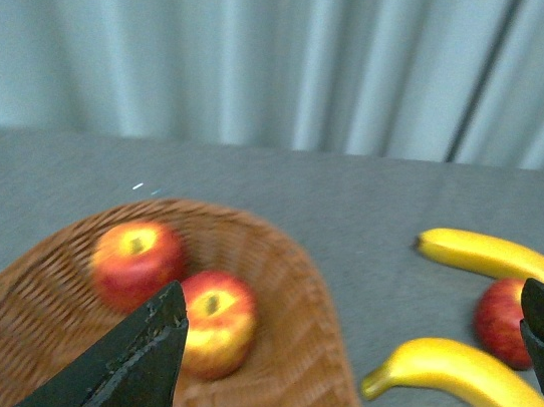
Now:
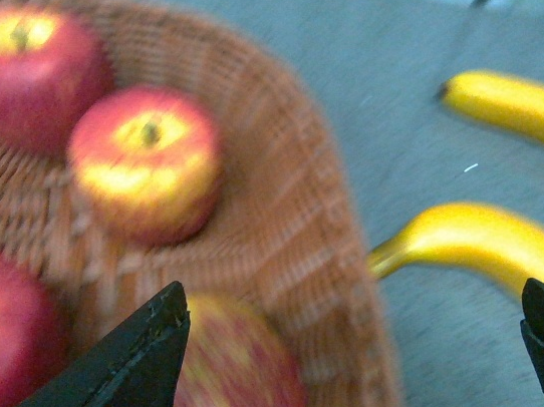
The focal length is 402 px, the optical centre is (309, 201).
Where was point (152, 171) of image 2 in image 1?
[214, 330]
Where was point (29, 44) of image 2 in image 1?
[142, 248]
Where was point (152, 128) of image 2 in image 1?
[213, 300]
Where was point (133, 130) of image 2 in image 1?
[202, 302]
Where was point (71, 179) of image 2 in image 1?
hidden
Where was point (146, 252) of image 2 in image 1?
[203, 383]
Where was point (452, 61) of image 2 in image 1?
[428, 212]
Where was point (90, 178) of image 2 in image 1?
hidden
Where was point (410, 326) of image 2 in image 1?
out of view
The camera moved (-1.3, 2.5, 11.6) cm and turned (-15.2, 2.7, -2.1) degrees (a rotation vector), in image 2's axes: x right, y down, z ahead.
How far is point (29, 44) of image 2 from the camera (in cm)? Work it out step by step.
Same point in image 1: (142, 248)
Lens distortion: small
Without the rotation = (142, 248) rotated by (15.2, -2.7, 2.1) degrees = (118, 134)
Parallax in y = 134 - 44 = 90 px
Pixels from centre = 134 - 201 = -67 px
Depth = (focal length * move down - pixels from centre * move ahead) / parallax = (402 * 2.5 - (-67) * 11.6) / 90 = (1005 - (-777.2)) / 90 = 1782.2 / 90 = 19.8 cm
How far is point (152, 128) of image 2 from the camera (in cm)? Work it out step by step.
Same point in image 1: (213, 300)
Lens distortion: small
Without the rotation = (213, 300) rotated by (15.2, -2.7, 2.1) degrees = (194, 188)
Parallax in y = 188 - 128 = 60 px
Pixels from centre = 188 - 201 = -13 px
Depth = (focal length * move down - pixels from centre * move ahead) / parallax = (402 * 2.5 - (-13) * 11.6) / 60 = (1005 - (-150.8)) / 60 = 1155.8 / 60 = 19.3 cm
